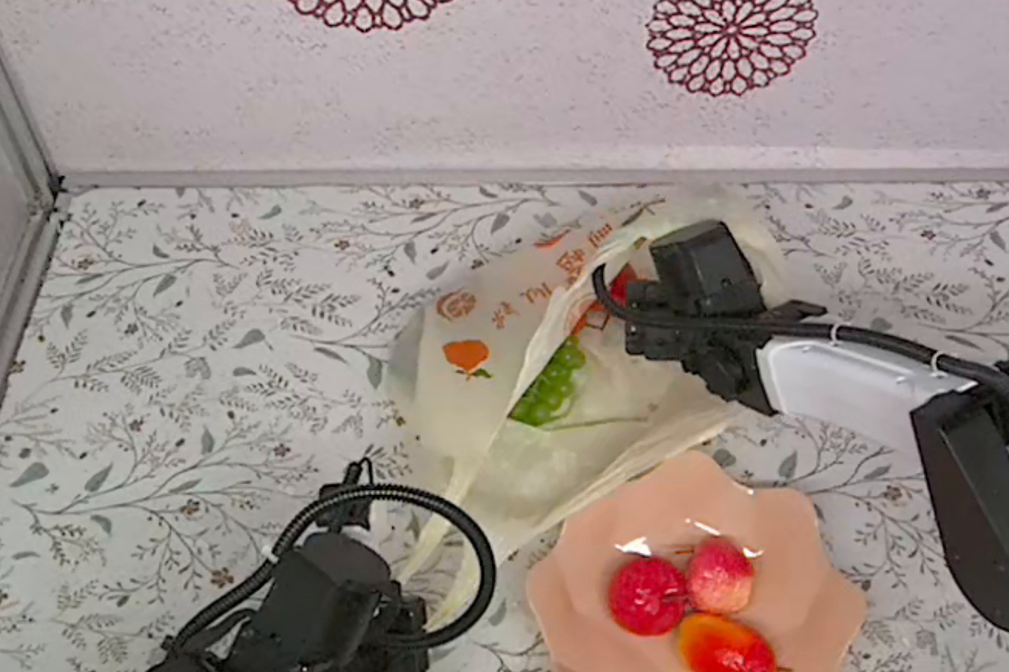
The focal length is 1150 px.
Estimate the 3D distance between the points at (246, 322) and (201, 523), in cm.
21.7
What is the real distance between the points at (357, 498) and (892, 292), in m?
0.673
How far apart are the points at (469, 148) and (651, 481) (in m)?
0.474
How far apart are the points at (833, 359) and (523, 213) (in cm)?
54.5
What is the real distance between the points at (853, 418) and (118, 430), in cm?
66.5
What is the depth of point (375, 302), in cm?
113.1
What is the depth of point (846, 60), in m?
1.183
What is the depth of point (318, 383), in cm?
107.2
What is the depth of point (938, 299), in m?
1.142
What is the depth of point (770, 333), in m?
0.781
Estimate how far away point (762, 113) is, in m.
1.238
